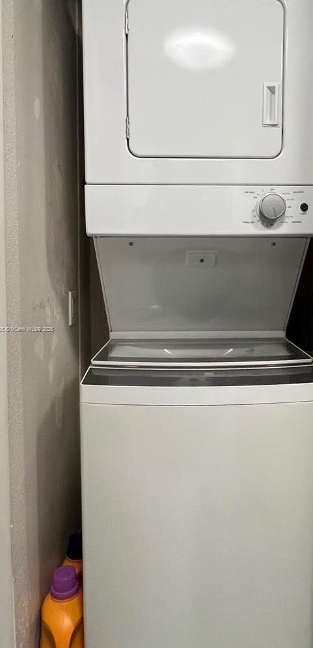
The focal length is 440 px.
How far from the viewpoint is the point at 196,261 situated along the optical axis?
130 cm

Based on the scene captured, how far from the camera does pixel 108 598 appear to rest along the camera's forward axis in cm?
106

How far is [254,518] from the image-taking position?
1039 millimetres

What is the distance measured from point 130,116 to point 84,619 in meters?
1.26

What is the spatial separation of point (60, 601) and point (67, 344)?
0.75m

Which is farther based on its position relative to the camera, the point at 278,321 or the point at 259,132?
the point at 278,321

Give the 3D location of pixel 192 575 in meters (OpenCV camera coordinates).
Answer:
(0.09, 0.60, 1.04)

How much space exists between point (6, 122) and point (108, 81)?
0.31 meters

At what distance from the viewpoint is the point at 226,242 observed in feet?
4.09

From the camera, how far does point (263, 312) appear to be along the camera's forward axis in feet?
4.51

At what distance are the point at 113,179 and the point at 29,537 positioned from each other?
934mm

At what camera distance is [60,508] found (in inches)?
56.4

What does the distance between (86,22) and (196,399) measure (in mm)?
965

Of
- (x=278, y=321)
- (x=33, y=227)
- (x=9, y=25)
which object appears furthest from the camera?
(x=278, y=321)

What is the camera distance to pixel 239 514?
1.04 m

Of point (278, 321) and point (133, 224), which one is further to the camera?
point (278, 321)

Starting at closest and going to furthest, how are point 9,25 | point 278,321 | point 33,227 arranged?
point 9,25, point 33,227, point 278,321

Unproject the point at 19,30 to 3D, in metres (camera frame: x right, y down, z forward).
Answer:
(-0.32, -0.68, 1.03)

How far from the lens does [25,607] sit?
3.51 ft

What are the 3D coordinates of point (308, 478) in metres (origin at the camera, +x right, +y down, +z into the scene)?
(0.37, 0.37, 1.05)

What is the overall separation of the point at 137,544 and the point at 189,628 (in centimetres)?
25

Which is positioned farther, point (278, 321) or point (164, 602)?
point (278, 321)

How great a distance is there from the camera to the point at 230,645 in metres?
1.06
